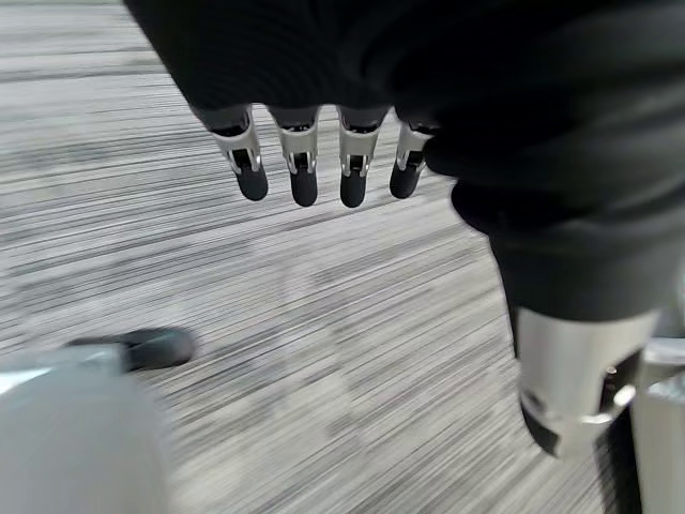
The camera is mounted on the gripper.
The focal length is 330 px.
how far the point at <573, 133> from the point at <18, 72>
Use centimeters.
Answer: 73.4 centimeters
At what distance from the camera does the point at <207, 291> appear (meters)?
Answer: 0.587 meters
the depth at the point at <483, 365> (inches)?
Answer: 35.2 inches
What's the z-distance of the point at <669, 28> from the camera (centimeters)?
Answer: 3.6 centimeters
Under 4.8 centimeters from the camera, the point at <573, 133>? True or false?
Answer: true
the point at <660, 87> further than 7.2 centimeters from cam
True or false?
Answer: false
